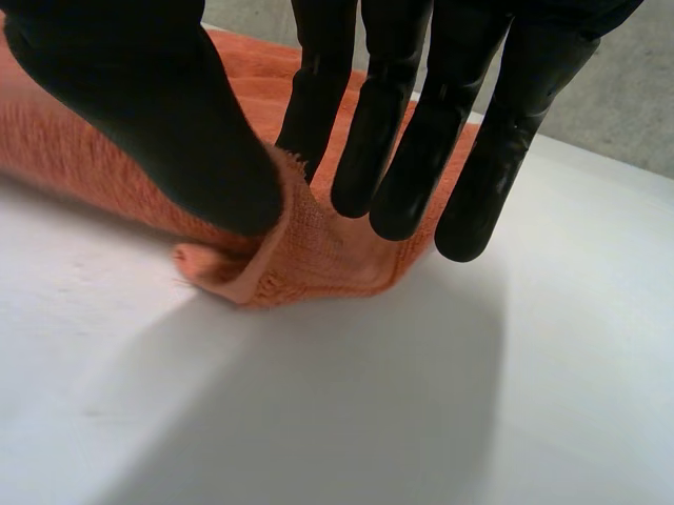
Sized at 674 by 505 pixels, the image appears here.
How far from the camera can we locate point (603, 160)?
0.52 metres

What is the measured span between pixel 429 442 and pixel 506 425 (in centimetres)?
3.3

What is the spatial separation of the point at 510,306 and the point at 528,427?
70mm

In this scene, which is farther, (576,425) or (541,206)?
(541,206)

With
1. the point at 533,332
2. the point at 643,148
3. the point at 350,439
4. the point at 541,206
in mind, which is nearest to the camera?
the point at 350,439

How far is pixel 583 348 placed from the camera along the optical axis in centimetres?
19.5

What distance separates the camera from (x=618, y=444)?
15.5 centimetres

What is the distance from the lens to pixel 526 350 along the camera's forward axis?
18.5 centimetres

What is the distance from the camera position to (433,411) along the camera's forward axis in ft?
0.49

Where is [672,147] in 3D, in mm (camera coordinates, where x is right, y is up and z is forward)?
(425, 127, 514)

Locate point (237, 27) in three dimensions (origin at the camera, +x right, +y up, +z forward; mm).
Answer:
(-156, 360, 669)

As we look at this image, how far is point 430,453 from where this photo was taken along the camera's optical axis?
136 mm

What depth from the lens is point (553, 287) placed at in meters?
0.23

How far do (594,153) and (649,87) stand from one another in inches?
3.58

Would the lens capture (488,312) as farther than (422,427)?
Yes

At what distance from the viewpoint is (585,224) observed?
0.32 meters

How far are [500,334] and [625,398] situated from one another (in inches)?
2.19

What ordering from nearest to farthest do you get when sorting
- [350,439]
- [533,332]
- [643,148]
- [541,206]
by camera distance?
[350,439]
[533,332]
[541,206]
[643,148]

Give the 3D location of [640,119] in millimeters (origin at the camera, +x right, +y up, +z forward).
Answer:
(386, 163, 515)

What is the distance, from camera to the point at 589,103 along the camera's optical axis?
20.85 inches

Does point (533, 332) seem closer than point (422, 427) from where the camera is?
No

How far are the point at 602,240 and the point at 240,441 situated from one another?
0.966ft

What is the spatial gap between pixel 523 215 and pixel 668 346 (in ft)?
0.42
